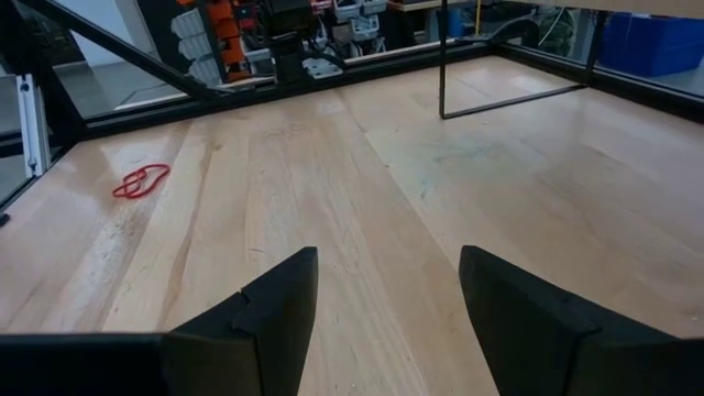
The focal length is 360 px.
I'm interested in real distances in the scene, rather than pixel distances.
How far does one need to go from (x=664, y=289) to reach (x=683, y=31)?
10.115 ft

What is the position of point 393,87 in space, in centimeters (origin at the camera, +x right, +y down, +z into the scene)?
(6.1, -18.5, 57.8)

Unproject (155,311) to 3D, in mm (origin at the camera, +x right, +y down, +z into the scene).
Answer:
(-137, 75, 244)

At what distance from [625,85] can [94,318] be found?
575 mm

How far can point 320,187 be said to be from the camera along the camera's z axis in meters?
0.350

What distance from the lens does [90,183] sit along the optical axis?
1.427 ft

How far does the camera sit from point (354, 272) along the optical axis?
25.0cm

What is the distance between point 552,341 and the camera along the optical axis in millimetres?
65

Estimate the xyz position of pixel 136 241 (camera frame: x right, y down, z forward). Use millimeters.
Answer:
(-194, 34, 317)

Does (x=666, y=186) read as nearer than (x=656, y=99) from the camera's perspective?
Yes

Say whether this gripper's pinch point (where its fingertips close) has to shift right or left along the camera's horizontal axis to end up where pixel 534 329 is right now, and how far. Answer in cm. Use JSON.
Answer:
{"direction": "right", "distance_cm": 2.5}

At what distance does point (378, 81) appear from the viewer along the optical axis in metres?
0.609

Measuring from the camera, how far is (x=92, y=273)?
28.9cm

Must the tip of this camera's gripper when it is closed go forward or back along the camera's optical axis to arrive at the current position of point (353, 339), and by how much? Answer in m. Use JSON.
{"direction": "forward", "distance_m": 0.097}

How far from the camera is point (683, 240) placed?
9.19 inches

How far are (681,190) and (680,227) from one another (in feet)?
0.163

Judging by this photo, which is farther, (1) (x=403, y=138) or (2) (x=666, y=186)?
(1) (x=403, y=138)

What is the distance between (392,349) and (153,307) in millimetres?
168

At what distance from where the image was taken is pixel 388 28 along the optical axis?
86.36 inches

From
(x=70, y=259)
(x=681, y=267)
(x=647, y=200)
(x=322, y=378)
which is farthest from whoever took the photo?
(x=70, y=259)

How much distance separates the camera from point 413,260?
252 millimetres

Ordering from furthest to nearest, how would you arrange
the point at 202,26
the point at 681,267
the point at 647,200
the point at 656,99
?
the point at 202,26, the point at 656,99, the point at 647,200, the point at 681,267

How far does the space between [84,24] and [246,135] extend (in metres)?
0.281

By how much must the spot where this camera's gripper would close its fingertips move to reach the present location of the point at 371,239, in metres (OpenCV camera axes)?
(0.002, 0.009, 0.167)

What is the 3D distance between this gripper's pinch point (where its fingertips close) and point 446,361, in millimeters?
109

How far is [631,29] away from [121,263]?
3.263 meters
